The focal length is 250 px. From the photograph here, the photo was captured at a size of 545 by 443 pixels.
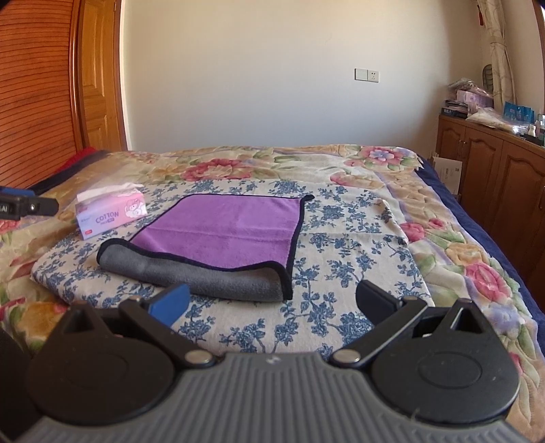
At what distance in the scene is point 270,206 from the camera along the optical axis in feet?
1.682

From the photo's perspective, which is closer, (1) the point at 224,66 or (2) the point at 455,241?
(2) the point at 455,241

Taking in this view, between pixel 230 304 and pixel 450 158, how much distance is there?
1.698 metres

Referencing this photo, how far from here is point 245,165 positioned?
34.78 inches

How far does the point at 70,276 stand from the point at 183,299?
0.335 meters

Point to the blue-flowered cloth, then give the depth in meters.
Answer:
(341,245), 0.384 meters

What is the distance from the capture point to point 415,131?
152.8 cm

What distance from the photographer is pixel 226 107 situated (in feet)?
5.460

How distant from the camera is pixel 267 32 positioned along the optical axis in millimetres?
1366

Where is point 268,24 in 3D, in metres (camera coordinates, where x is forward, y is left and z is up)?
(1.333, 0.040, 1.360)

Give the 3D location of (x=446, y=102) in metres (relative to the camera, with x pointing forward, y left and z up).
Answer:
(1.340, -1.237, 0.868)

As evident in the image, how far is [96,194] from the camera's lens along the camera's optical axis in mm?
396

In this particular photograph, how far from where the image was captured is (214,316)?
0.259 metres

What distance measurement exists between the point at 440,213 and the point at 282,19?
1.603m

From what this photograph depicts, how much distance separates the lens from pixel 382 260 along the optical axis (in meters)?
0.347

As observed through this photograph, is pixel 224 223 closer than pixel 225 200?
Yes

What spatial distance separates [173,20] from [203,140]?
41.05 inches

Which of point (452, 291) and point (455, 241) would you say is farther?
point (455, 241)
